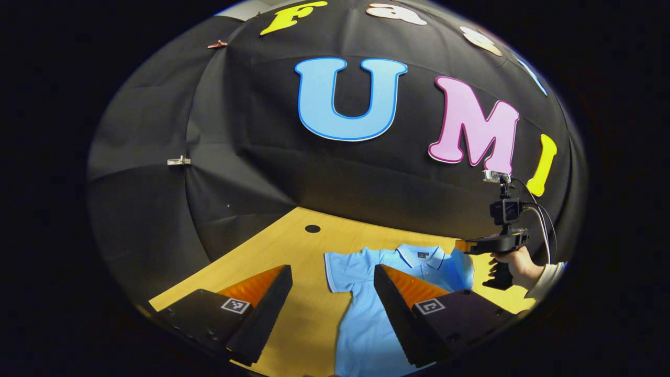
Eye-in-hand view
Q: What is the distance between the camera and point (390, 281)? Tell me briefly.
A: It's 0.108 m away.
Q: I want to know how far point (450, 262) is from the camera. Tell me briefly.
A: It's roughly 0.392 m from the lens.
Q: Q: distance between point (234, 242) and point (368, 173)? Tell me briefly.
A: The distance is about 0.634 m.
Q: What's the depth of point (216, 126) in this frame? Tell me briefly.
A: It's 0.492 m away.
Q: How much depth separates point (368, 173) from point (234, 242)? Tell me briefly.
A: Roughly 0.102 m.
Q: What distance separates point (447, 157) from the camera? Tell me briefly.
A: The depth is 0.395 m.
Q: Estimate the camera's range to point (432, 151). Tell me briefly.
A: Maybe 0.402 m.
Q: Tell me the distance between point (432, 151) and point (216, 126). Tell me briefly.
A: approx 0.762 m
